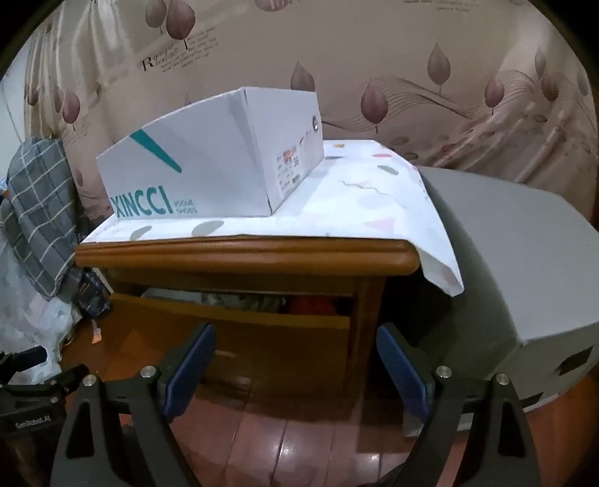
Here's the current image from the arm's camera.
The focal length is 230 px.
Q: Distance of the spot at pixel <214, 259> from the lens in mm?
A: 182 millimeters
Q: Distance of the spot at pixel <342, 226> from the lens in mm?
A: 166 millimeters
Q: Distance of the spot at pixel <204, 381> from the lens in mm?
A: 548 millimeters
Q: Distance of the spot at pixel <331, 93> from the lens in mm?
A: 387 millimeters
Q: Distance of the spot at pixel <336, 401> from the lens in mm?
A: 473 millimeters
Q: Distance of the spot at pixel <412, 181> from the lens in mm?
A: 267 millimeters
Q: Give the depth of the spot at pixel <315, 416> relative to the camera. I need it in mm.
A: 450 millimeters
